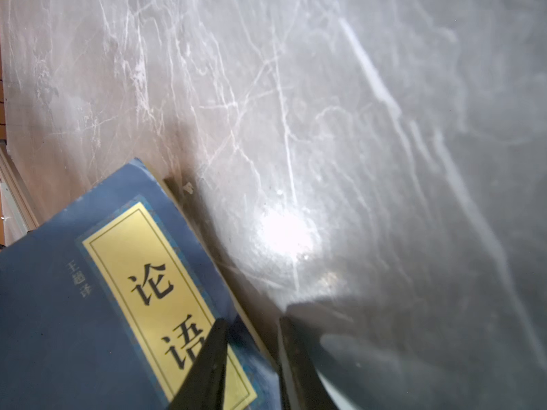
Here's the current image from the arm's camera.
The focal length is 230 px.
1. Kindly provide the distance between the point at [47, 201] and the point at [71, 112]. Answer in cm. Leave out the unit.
14.0
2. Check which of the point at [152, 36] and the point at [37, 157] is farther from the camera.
point at [37, 157]
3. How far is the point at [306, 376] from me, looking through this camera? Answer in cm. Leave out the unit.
6.6
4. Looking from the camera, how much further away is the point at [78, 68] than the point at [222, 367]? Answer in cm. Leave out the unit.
8.2
